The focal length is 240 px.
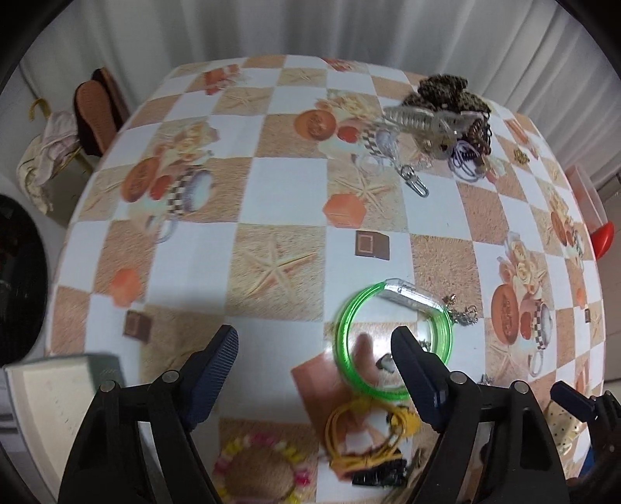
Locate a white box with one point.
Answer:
[43,403]

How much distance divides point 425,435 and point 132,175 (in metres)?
0.331

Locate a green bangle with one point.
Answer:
[349,318]

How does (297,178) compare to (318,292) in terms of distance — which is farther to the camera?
(297,178)

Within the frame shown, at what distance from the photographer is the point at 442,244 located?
170mm

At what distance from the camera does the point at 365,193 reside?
18.0 cm

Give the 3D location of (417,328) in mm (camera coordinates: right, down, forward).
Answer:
(70, 43, 147)

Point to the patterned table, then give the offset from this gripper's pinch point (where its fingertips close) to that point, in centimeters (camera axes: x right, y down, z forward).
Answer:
[280,186], offset (-2.5, -9.5, 4.6)

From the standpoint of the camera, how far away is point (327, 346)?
0.460ft

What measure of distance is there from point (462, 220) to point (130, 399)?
24.4 centimetres

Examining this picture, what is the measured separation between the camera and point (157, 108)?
21.1 cm

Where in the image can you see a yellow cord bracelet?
(365,438)

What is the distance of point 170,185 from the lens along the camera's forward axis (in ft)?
0.562

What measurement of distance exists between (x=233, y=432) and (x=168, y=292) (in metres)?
0.103

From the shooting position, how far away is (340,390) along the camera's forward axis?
0.131 meters

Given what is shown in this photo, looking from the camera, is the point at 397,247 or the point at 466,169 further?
the point at 466,169

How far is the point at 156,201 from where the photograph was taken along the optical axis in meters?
0.165

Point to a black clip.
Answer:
[380,477]

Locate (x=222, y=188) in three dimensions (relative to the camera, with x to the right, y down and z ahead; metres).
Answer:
(-0.072, -0.061, 0.173)

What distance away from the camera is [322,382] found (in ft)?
0.435

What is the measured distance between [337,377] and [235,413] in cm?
6.8

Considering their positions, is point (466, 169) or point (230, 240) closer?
point (230, 240)
